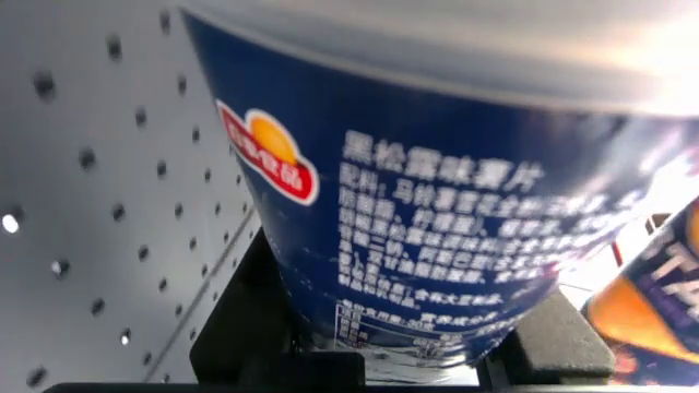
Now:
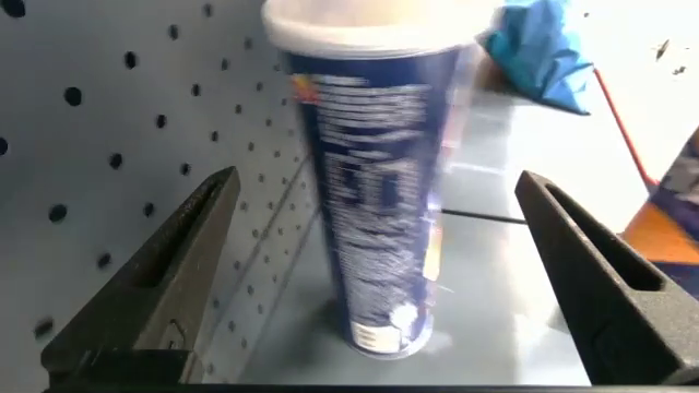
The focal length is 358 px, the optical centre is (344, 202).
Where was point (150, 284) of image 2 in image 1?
on the gripper
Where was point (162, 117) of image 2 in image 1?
[90, 153]
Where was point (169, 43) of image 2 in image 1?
[107, 62]
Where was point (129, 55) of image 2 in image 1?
[42, 79]
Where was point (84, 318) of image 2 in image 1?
on the gripper
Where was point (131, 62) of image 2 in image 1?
[46, 89]
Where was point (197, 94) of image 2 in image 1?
[142, 121]
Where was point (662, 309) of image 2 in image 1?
on the gripper
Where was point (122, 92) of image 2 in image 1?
[29, 128]
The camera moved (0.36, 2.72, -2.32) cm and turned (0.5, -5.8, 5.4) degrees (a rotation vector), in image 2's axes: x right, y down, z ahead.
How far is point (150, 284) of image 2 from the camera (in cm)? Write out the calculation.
Match in image 1: it moves with the camera, so can't triangulate
Depth by eye ≈ 8.1 cm
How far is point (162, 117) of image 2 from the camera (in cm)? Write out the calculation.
Match in image 1: (90, 153)
Lens distortion: small
Without the rotation = (90, 153) rotated by (-0.5, 5.8, -5.4) degrees = (138, 180)
Shift in y = 180 - 117 = 63 px
Pixels from centre = 180 - 202 = -22 px
Depth = (focal length · move down - pixels from centre · move ahead) / shift = (358 · 2.72 - (-22) · (-2.32)) / 63 = (973.76 - 51.04) / 63 = 922.72 / 63 = 14.6 cm
